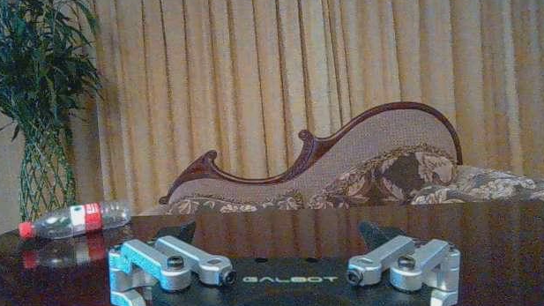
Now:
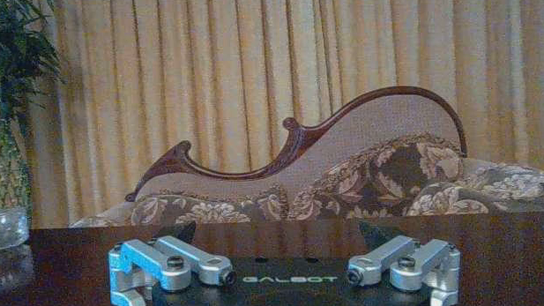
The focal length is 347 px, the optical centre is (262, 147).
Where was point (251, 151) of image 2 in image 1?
[270, 159]
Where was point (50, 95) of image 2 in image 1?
[90, 110]
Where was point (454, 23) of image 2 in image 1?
[452, 43]
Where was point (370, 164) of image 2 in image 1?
[375, 170]
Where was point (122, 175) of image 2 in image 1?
[152, 181]
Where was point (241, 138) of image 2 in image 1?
[259, 148]
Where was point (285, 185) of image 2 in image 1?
[301, 189]
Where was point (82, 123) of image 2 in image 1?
[116, 134]
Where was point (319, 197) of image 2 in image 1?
[331, 199]
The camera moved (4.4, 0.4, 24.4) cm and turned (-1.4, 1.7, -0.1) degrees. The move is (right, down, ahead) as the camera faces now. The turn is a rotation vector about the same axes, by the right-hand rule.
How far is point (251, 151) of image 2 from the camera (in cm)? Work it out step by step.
Match in image 1: (270, 159)
Lens distortion: small
Without the rotation = (270, 159) rotated by (1.4, -1.7, 0.1) degrees = (260, 151)
Disparity in x = 260 − 251 = 9 px, too small to triangulate
Depth ≈ 228.6 cm
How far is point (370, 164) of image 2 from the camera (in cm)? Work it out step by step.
Match in image 1: (375, 170)
Lens distortion: small
Without the rotation = (375, 170) rotated by (1.4, -1.7, 0.1) degrees = (364, 162)
Disparity in x = 364 − 370 = -6 px, too small to triangulate
Depth ≈ 140.8 cm
